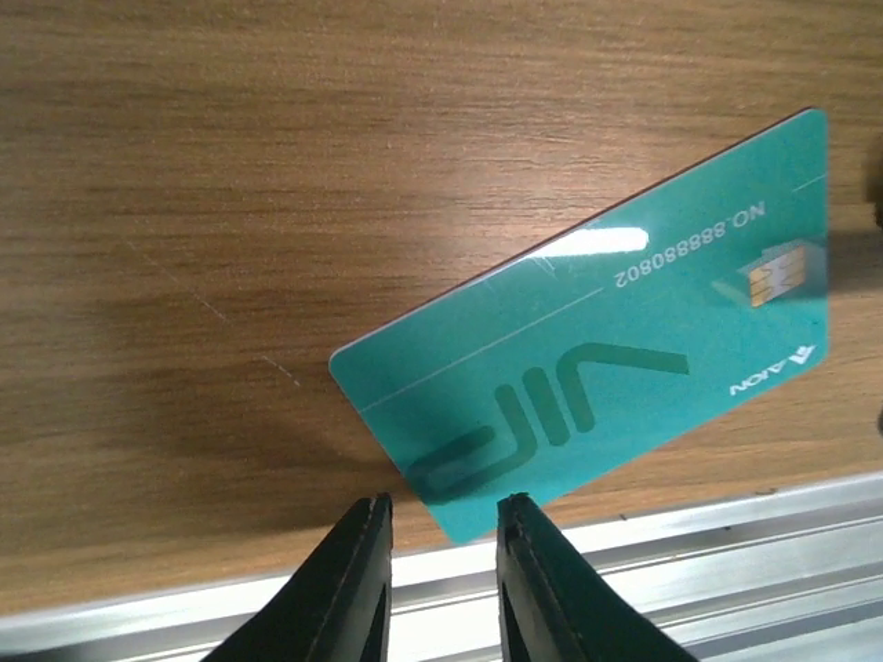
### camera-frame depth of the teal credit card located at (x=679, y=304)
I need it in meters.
0.094 m

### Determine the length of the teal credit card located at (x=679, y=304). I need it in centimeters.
8.6 cm

